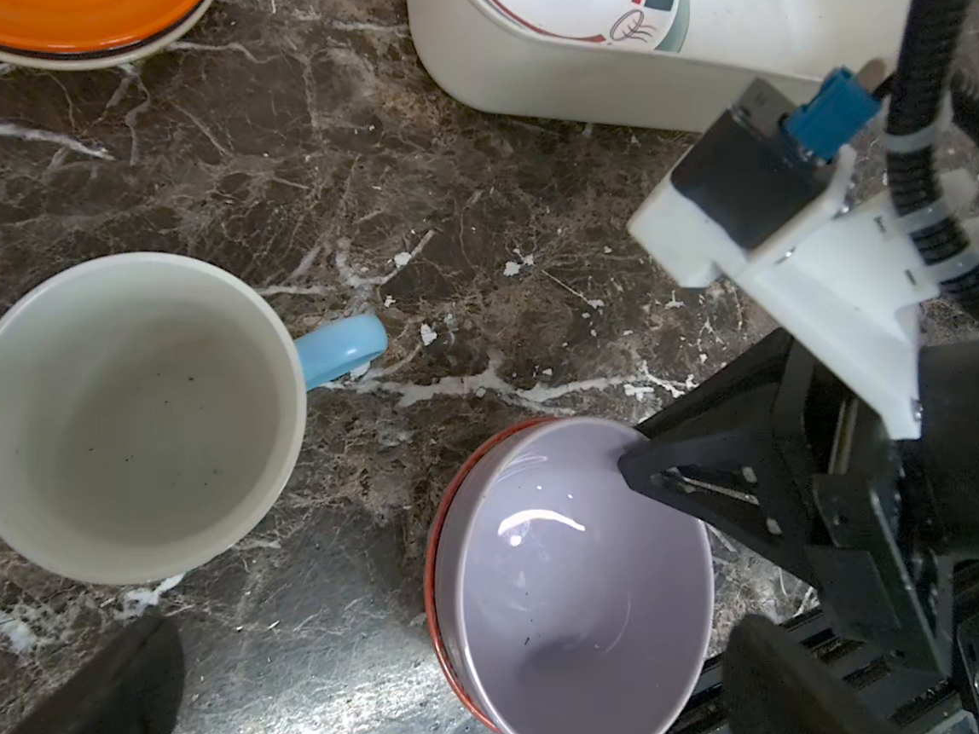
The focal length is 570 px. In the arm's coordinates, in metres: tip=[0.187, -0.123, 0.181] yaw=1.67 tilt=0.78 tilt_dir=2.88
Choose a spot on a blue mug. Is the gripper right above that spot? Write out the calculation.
Blue mug: pixel (130, 417)
Going straight down, the gripper lands at: (312, 548)
Error right in the picture ~ -0.078 m
Error up in the picture ~ 0.053 m
Picture right, in the arm's axes = (cos(yaw), sin(yaw)) = (cos(1.67), sin(1.67)) = (-0.099, 0.995)
Picture up, in the arm's axes = (-sin(yaw), cos(yaw)) = (-0.995, -0.099)
Move = error right * picture right + error up * picture up = -0.078 * (-0.099, 0.995) + 0.053 * (-0.995, -0.099) = (-0.045, -0.083) m
Goal = tip + move = (0.187, -0.123) + (-0.045, -0.083) = (0.142, -0.206) m
Length of the move = sqrt((-0.045)**2 + (-0.083)**2) = 0.094 m
Lined up (within 0.02 m)? 0.094 >= 0.02, so no
